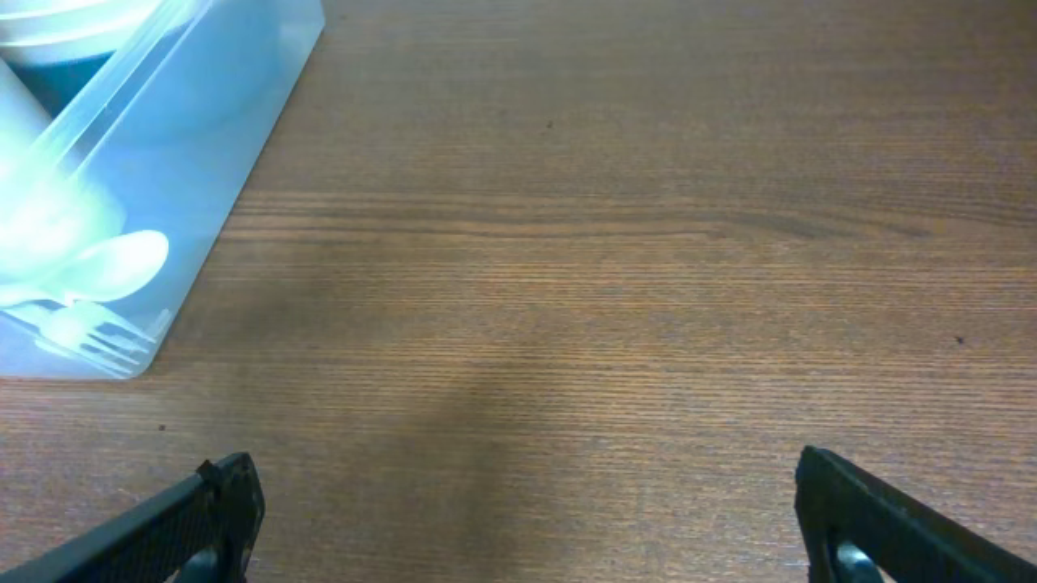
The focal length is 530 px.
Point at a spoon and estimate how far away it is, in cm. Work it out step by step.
Position in the image: (106, 274)
Edge pixels: (78, 254), (93, 301)
Apparent span = √((93 - 78)² + (301 - 254)²) = 49 px
True span ≈ 1.9 cm
Depth = focal length × true span / apparent span = 530 × 1.9 / 49 = 20.6 cm
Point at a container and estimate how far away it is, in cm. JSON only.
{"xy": [138, 162], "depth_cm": 21.6}
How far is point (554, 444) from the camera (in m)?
0.206
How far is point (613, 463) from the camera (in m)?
0.200
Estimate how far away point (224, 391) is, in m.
0.227
